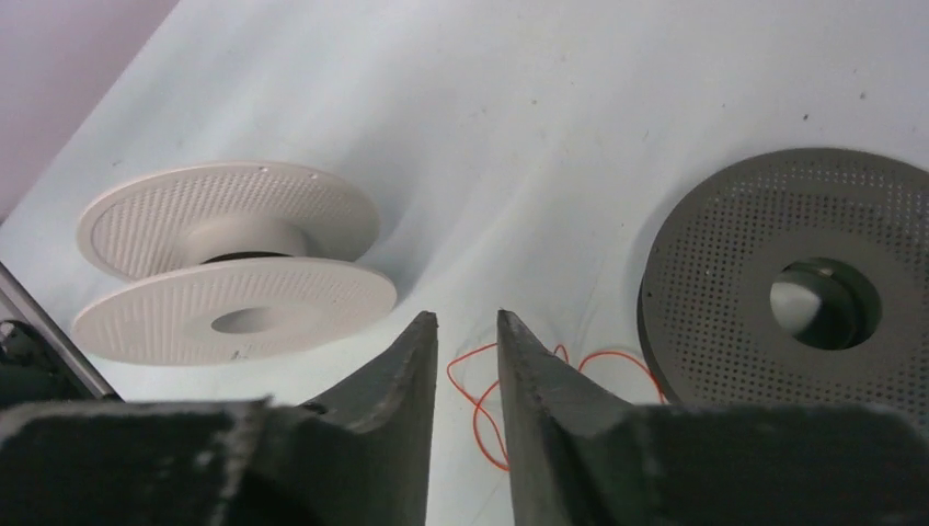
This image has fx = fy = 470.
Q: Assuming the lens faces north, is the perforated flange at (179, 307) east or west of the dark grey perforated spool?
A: west
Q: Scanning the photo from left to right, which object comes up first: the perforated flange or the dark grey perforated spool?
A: the perforated flange
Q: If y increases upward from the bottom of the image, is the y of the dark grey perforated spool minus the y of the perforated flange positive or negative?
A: positive
